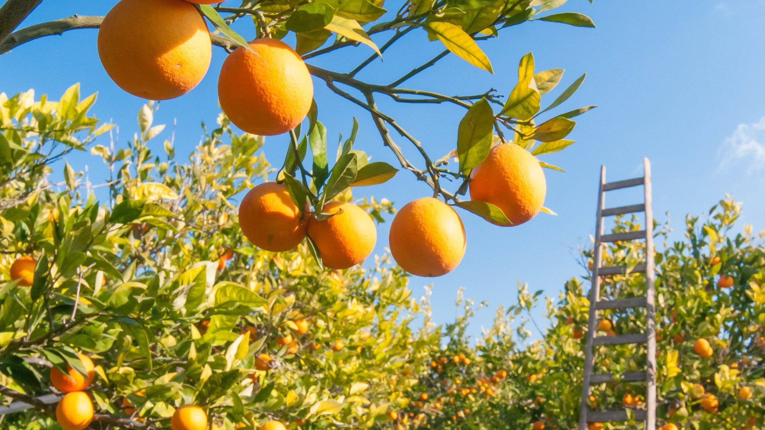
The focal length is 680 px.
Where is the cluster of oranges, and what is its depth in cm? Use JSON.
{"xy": [411, 226], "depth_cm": 64.0}
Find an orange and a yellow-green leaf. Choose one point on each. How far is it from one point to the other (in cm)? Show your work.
Orange: pixel (265, 88), depth ≈ 53.9 cm
Yellow-green leaf: pixel (459, 43), depth ≈ 59.5 cm
Gap in the image plane ≈ 16.7 cm
Depth gap = 59.5 - 53.9 = 5.6 cm
Straight-line distance = √(gap in the image plane² + depth gap²) = √(16.7² + 5.6²) = 17.6 cm
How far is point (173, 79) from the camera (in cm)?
52.1
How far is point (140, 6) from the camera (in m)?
0.50
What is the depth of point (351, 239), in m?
0.67
